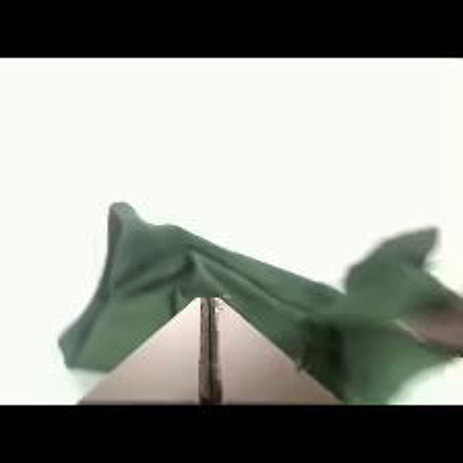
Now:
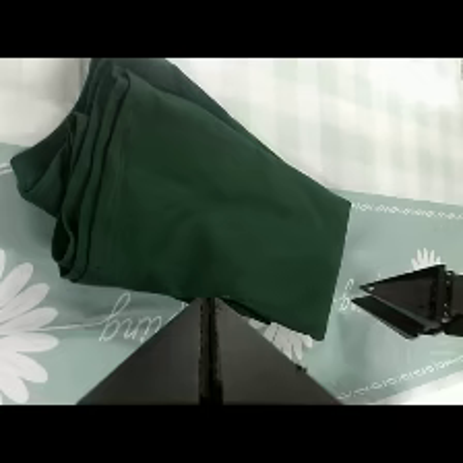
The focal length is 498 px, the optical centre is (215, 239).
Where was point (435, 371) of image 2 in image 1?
out of view
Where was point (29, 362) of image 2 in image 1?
out of view
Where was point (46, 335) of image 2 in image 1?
out of view
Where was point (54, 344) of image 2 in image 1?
out of view
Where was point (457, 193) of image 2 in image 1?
out of view
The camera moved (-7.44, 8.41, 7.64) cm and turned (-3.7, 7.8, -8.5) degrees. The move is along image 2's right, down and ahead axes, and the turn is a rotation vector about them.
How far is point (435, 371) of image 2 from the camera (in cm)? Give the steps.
In image 1: out of view, so can't triangulate
Depth by eye: about 71.2 cm
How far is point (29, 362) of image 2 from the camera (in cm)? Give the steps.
In image 1: out of view, so can't triangulate
Depth by eye: about 34.4 cm
